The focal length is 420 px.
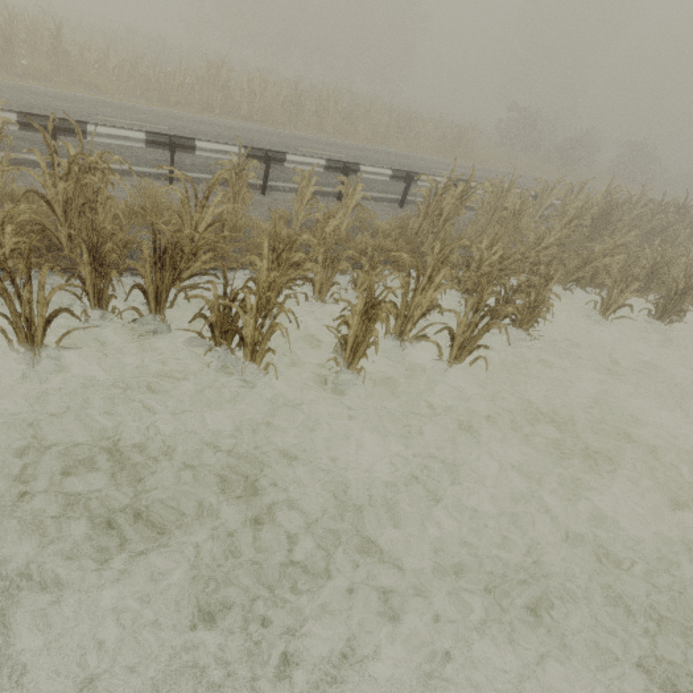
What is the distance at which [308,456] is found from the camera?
4.76m

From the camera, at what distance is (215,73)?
1569 cm

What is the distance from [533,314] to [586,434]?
6.90ft

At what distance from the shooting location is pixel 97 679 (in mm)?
2744

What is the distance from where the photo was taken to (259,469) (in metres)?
4.42

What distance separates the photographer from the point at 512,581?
14.0 feet

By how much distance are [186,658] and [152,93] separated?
18.1 meters

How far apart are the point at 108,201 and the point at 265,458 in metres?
4.16

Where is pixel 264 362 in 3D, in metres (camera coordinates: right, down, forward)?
(-1.17, 0.22, 5.87)

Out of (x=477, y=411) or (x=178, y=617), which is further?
(x=477, y=411)

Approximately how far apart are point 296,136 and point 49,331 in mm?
13039

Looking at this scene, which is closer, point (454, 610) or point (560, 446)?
point (454, 610)

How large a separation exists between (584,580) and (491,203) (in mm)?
8985

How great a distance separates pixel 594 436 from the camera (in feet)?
21.9

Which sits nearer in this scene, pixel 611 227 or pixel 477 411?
pixel 477 411

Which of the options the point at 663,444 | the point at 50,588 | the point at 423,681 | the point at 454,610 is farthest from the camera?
the point at 663,444

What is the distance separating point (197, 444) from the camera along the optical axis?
14.6ft

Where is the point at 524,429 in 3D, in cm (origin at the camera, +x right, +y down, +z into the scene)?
(252, 118, 631)

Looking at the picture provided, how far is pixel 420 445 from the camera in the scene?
5424 mm

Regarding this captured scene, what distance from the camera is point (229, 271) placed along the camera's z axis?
6.55m

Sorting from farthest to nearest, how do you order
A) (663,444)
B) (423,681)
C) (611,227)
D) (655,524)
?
(611,227) → (663,444) → (655,524) → (423,681)
